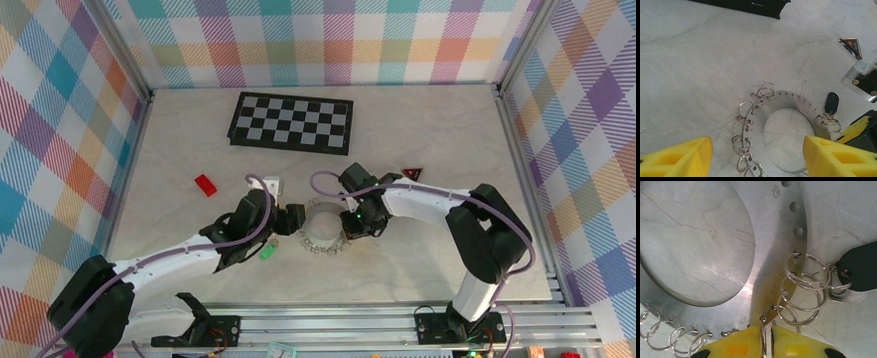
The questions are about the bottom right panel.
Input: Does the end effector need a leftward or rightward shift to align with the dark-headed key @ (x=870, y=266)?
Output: right
